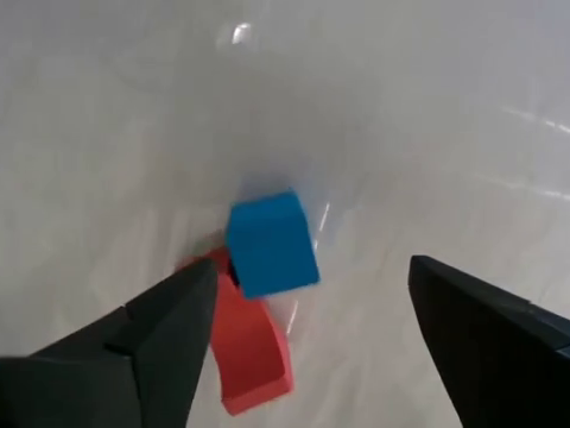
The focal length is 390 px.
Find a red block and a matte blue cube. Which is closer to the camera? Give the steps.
Red block: at (249, 350), depth ~ 15.8 cm
Matte blue cube: at (272, 243), depth ~ 13.7 cm
Comparison: 13.7 < 15.8
Closer: matte blue cube
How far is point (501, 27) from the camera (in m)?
0.152
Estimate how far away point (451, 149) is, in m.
0.164
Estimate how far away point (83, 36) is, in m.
0.142
